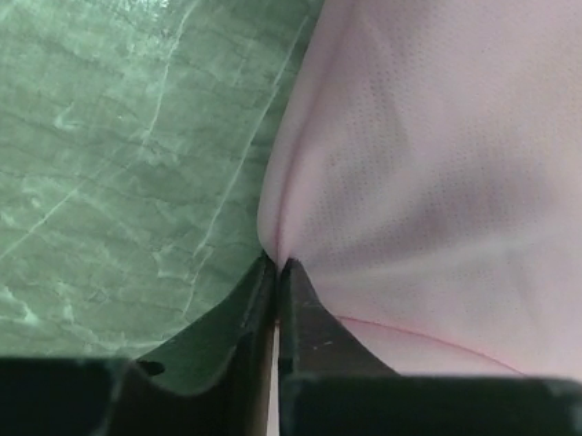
**Question:** Compared with the spot at 414,183, is the spot at 427,29 farther from the camera? (yes/no)
**Answer:** no

**Question:** nearer the camera? the spot at 10,107 or the spot at 167,244
**Answer:** The spot at 10,107 is closer.

**Question:** ok so the spot at 450,216 and the spot at 165,332, which one is further away from the camera in this shot
**Answer:** The more distant is the spot at 165,332.

**Question:** how far apart the spot at 427,29 and the spot at 165,332
Roughly is fine.
**Answer:** About 11 cm.

**Question:** depth of the spot at 97,134
Roughly is fine.
**Answer:** Roughly 13 cm from the viewpoint.

